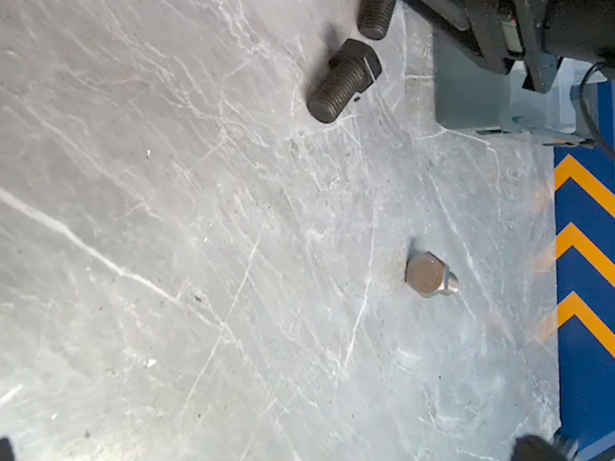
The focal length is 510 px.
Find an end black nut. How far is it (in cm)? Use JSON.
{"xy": [356, 67], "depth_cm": 25.3}
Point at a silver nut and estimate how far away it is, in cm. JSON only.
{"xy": [428, 274], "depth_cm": 32.3}
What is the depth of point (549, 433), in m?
0.568
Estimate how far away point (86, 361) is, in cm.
16.6
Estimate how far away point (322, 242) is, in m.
0.260
